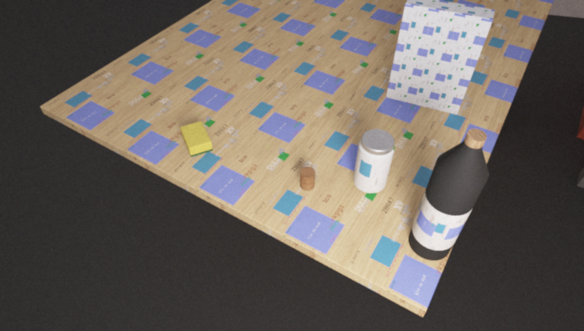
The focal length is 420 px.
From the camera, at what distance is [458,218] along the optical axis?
74.8 centimetres

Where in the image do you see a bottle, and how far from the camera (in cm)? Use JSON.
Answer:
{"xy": [450, 197], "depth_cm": 71.3}

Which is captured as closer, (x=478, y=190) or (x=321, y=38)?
(x=478, y=190)

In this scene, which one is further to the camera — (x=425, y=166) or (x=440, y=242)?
(x=425, y=166)

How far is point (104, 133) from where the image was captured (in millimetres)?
1116

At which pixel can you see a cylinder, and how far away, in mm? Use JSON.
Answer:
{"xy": [307, 178], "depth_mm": 950}

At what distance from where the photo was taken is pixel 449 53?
105.7cm

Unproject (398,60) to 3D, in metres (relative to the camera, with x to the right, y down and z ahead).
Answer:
(0.288, -0.284, 1.127)

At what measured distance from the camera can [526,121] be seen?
2.438m

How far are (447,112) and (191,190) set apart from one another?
73.5cm

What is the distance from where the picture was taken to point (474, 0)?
1.647m

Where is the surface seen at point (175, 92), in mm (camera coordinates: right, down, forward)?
(-345, -216, 1238)

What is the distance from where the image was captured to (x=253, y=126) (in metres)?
1.136

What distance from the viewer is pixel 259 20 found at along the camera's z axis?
1535 mm

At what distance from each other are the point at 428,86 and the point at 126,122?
2.752 feet

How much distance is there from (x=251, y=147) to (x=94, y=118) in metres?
0.457

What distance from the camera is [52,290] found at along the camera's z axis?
1.712 metres

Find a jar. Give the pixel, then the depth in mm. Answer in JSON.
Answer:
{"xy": [373, 161], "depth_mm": 893}

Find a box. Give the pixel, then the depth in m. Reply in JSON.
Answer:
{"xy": [437, 52], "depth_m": 1.068}

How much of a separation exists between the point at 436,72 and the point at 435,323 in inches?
40.10

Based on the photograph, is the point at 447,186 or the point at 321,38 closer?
the point at 447,186
